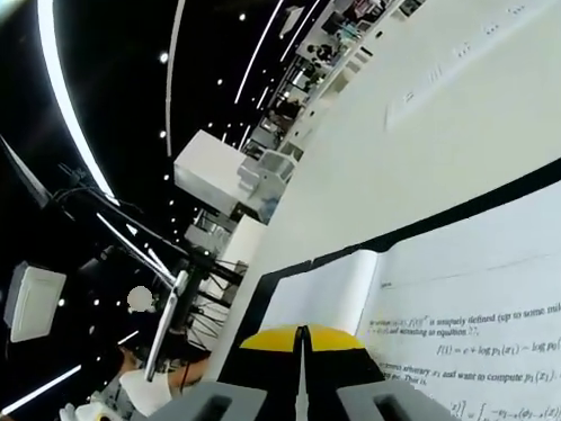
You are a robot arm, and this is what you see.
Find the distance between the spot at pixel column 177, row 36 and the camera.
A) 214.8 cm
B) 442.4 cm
A)
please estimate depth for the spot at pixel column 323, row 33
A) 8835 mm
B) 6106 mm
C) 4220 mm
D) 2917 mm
C)
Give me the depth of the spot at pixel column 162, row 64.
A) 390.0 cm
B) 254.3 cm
B)
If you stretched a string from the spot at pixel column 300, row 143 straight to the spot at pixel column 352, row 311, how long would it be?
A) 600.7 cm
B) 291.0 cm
B)
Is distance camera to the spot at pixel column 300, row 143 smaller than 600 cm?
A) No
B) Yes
B)
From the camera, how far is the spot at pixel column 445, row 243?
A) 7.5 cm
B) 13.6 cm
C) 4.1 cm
A)
